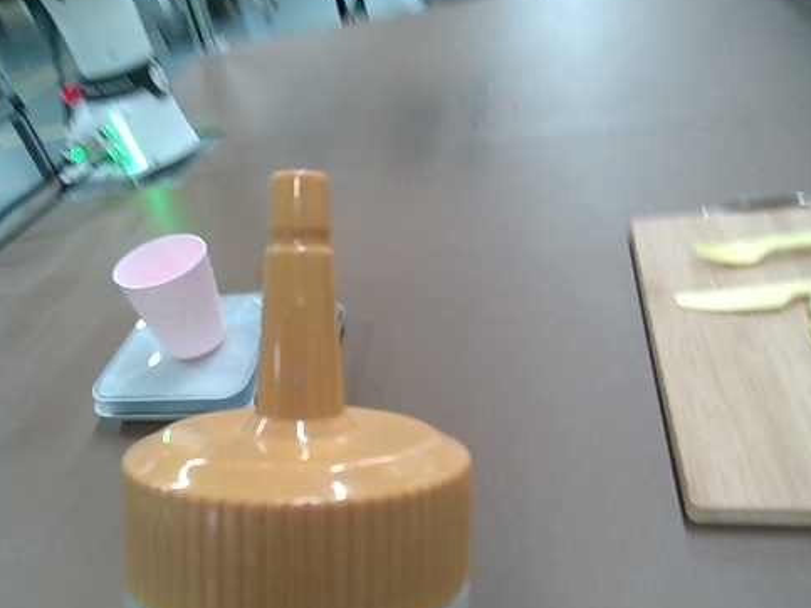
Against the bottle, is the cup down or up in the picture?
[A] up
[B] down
A
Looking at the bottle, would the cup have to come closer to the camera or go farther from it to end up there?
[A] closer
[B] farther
A
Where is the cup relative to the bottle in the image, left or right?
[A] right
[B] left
B
